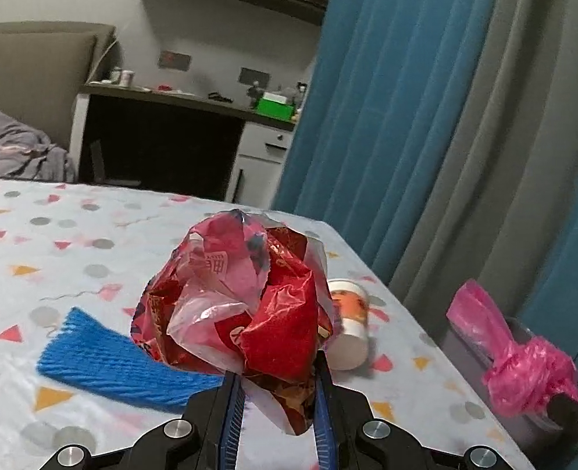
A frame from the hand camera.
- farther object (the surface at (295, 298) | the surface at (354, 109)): surface at (354, 109)
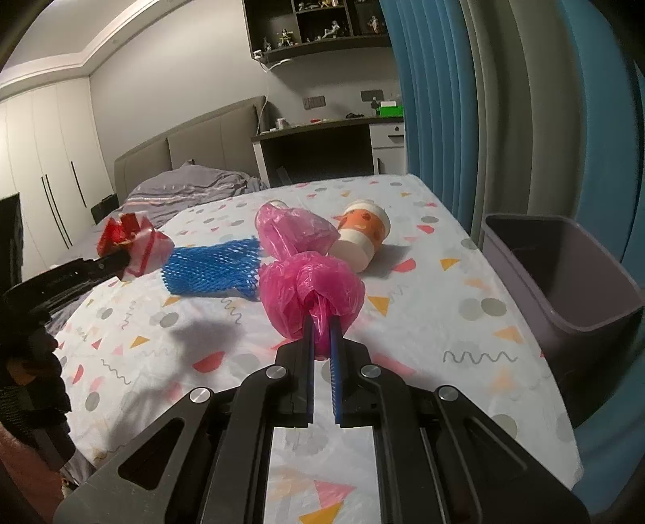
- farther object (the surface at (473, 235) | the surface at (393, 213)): surface at (473, 235)
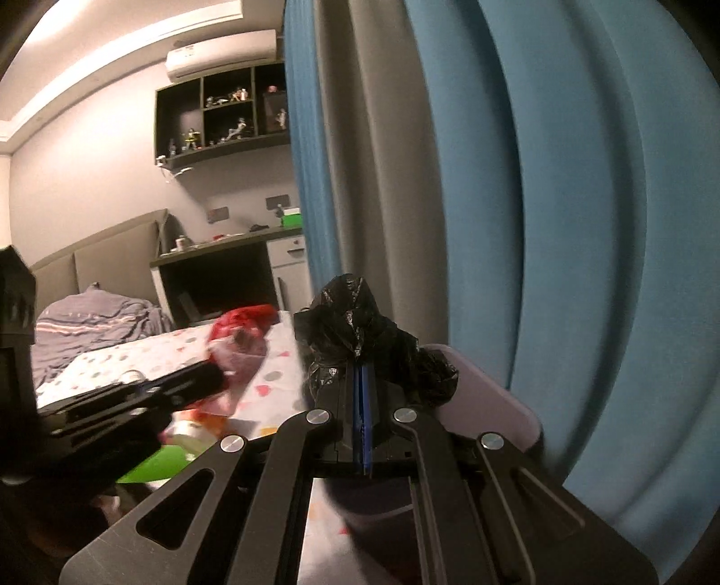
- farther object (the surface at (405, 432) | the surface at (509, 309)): surface at (509, 309)
